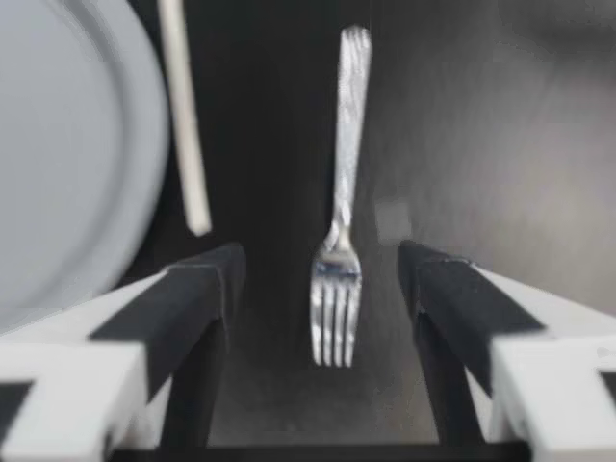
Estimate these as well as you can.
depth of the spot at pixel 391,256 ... 34.2 centimetres
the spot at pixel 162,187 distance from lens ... 33.6 centimetres
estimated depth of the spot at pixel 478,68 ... 33.9 centimetres
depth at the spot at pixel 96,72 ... 32.7 centimetres
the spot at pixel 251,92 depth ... 33.5 centimetres
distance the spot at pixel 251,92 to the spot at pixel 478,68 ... 12.6 centimetres
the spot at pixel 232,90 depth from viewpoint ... 33.5 centimetres
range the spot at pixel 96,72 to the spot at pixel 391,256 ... 18.7 centimetres
